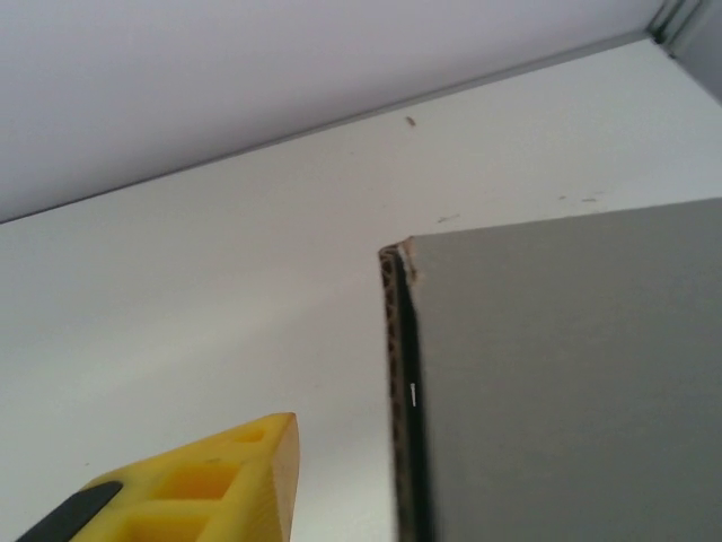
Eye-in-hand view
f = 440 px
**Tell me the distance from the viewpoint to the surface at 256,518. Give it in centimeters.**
6.1 cm

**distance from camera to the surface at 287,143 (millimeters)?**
425 mm

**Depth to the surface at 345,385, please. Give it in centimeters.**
32.6 cm

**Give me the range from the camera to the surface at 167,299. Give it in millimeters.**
347 mm

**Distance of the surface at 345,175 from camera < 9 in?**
No

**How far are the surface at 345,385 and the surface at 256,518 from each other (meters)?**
0.270 m

